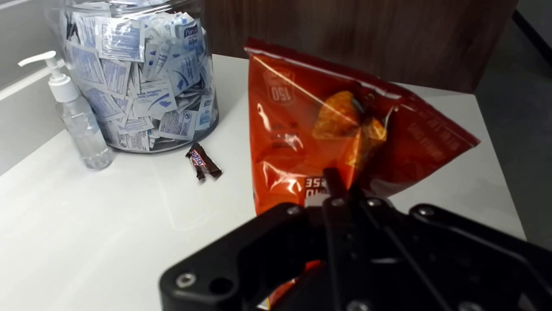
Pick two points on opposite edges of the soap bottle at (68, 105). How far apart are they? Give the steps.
Physical size ≈ 17.9 cm
Edge pixels: (35, 55), (108, 166)
Apparent size = √((108 − 35)² + (166 − 55)²) = 133 px
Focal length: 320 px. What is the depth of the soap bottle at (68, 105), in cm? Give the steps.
Distance from the camera = focal length × physical size ÷ apparent size = 320 × 17.9 ÷ 133 = 43.1 cm
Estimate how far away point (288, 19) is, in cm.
74.4
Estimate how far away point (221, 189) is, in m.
0.471
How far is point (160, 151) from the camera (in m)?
0.533
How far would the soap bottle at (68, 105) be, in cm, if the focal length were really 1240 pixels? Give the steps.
Distance from the camera = focal length × physical size ÷ apparent size = 1240 × 17.9 ÷ 133 = 166.9 cm
